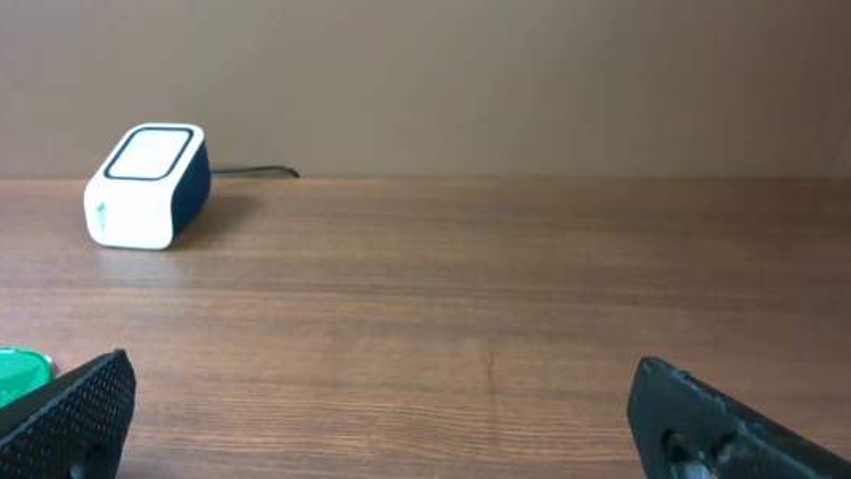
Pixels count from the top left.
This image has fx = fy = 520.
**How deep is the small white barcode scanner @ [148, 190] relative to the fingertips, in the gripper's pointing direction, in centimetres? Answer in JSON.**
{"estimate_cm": 36.2}

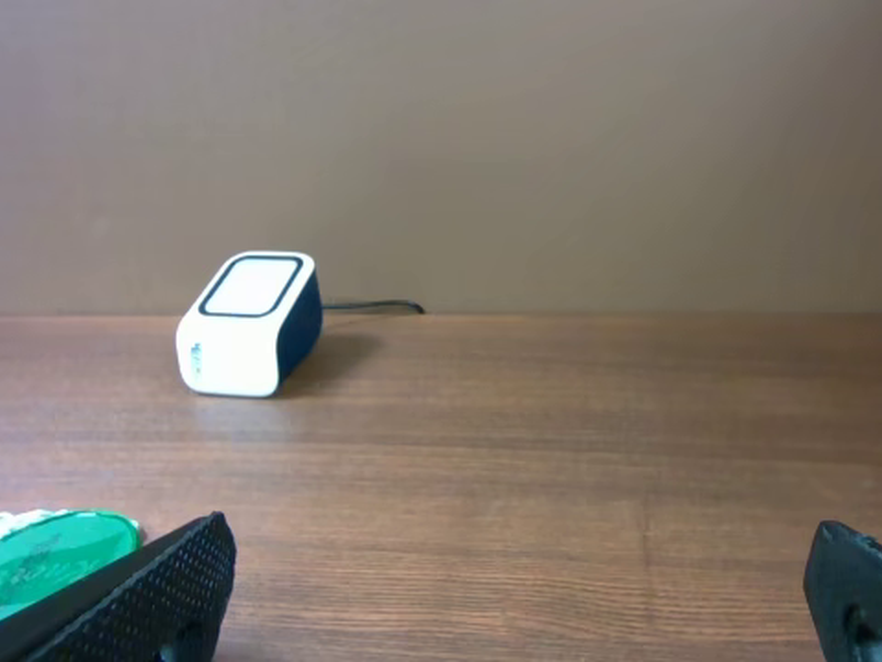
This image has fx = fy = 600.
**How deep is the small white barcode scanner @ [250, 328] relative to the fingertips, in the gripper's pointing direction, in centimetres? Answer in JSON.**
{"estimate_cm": 36.2}

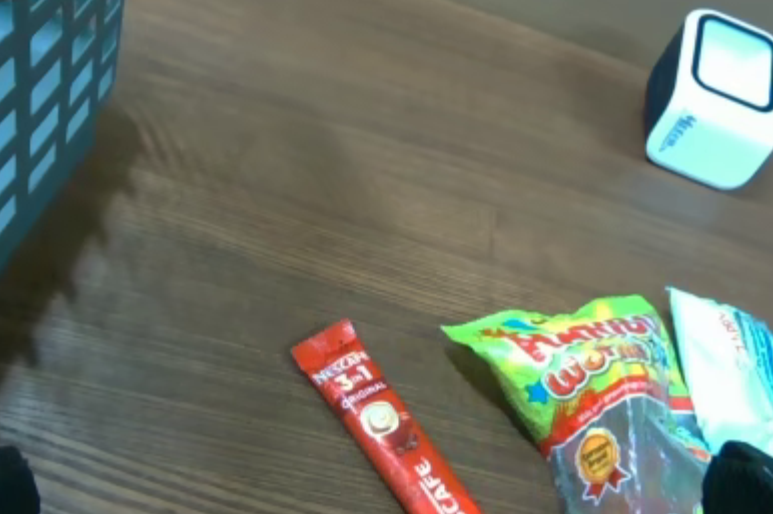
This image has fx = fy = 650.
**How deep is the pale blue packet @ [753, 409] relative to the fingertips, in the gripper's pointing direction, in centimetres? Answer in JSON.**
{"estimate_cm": 19.5}

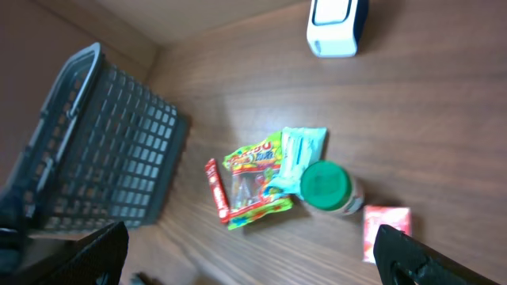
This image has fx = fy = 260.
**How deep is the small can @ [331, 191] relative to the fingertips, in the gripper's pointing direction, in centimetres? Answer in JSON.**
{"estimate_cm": 20.5}

